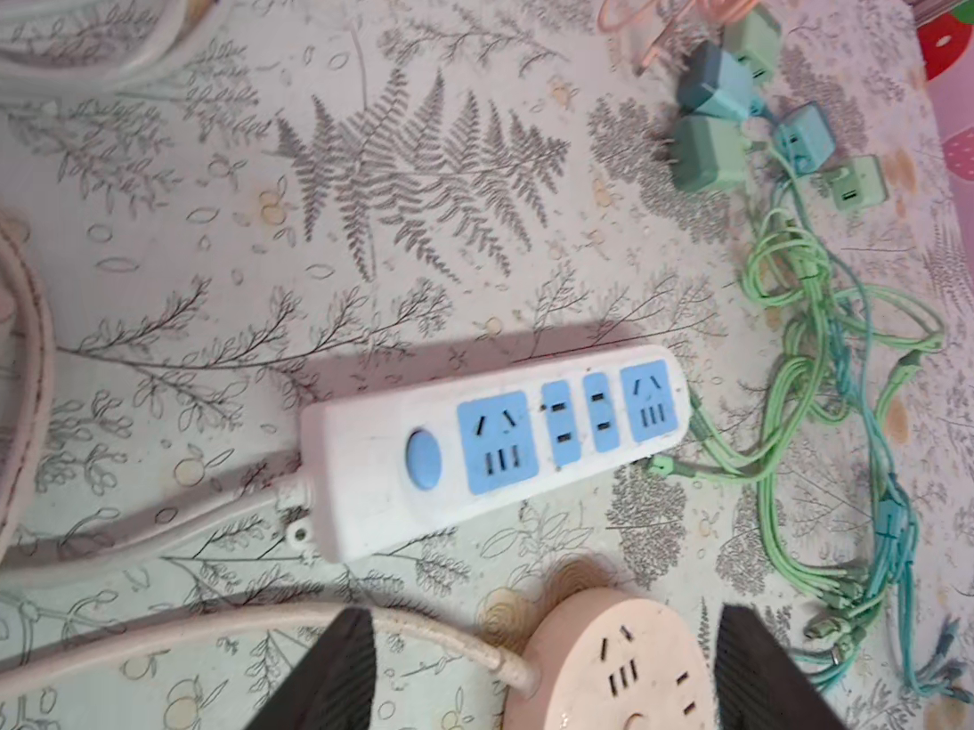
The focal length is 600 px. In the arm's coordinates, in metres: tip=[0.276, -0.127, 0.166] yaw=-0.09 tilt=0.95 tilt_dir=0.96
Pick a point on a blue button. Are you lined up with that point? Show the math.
Blue button: at (423, 446)
Where the gripper would land if lowered straight down: (289, 569)
Error right in the image: about 0.035 m
Error up in the image: about 0.040 m
Image right, in the arm's axes = (cos(yaw), sin(yaw)) = (cos(-0.09), sin(-0.09)) = (0.996, -0.090)
Image up, in the arm's axes = (-sin(yaw), cos(yaw)) = (0.090, 0.996)
Move = error right * image right + error up * image up = 0.035 * (0.996, -0.090) + 0.040 * (0.090, 0.996) = (0.038, 0.037) m
Goal = tip + move = (0.276, -0.127) + (0.038, 0.037) = (0.314, -0.090) m
Distance to move = sqrt(0.038^2 + 0.037^2) = 0.053 m
Lined up (within 0.02 m)? 0.053 >= 0.02, so no
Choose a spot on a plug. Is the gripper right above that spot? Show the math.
Plug: at (713, 90)
Where the gripper would land if lowered straight down: (289, 569)
Error right in the image: about 0.224 m
Error up in the image: about 0.265 m
Image right, in the arm's axes = (cos(yaw), sin(yaw)) = (cos(-0.09), sin(-0.09)) = (0.996, -0.090)
Image up, in the arm's axes = (-sin(yaw), cos(yaw)) = (0.090, 0.996)
Move = error right * image right + error up * image up = 0.224 * (0.996, -0.090) + 0.265 * (0.090, 0.996) = (0.247, 0.244) m
Goal = tip + move = (0.276, -0.127) + (0.247, 0.244) = (0.523, 0.117) m
Distance to move = sqrt(0.247^2 + 0.244^2) = 0.347 m
Lined up (within 0.02 m)? 0.347 >= 0.02, so no
